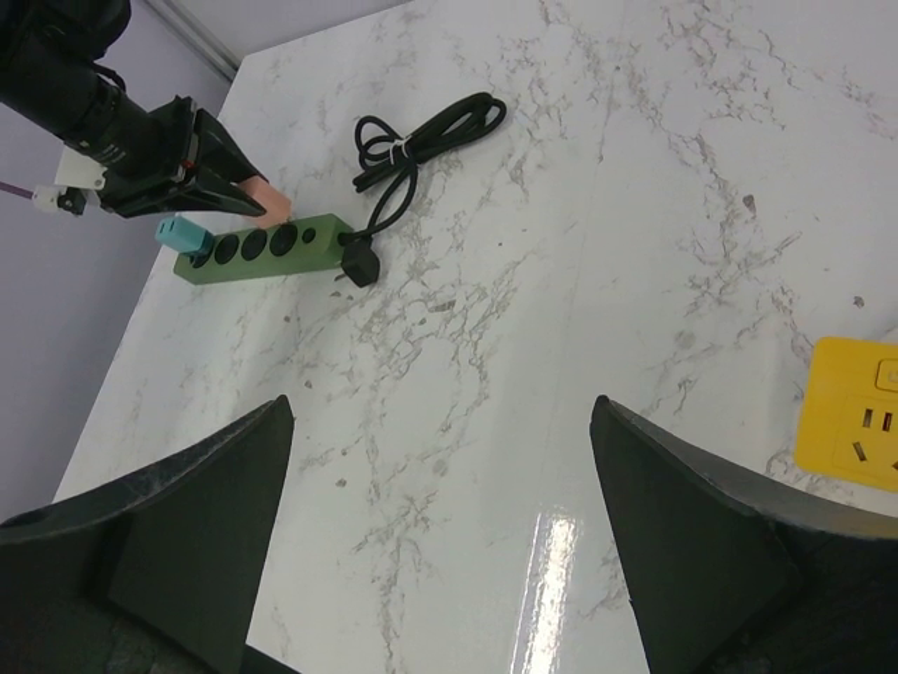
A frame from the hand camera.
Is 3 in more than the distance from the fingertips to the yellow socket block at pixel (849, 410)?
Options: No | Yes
No
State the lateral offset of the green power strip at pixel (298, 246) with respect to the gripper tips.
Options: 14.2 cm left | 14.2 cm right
14.2 cm left
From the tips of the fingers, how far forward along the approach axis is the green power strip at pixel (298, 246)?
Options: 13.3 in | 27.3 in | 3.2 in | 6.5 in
13.3 in
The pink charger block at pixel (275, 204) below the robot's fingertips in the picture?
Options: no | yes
no
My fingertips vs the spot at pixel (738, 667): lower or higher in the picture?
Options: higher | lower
higher
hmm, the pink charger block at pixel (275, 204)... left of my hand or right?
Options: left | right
left
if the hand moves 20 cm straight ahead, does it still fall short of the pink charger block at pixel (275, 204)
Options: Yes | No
Yes
